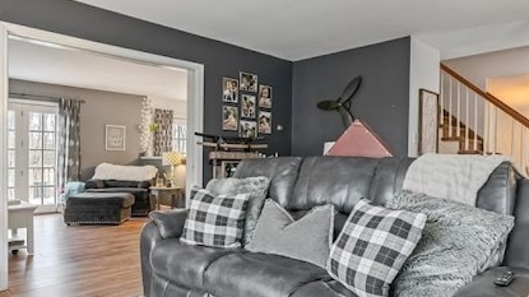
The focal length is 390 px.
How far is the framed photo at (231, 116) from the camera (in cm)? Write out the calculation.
Edges: (230, 105), (229, 131)
Real span ~ 32.3 cm
Span in the image = sqrt((230 - 229)**2 + (131 - 105)**2) = 26 px
Depth = focal length * real span / span in the image = 390 * 32.3 / 26 = 484.5 cm
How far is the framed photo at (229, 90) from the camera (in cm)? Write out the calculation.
Edges: (230, 77), (230, 103)
Real span ~ 32.8 cm
Span in the image = 103 - 77 = 26 px
Depth = focal length * real span / span in the image = 390 * 32.8 / 26 = 492.0 cm
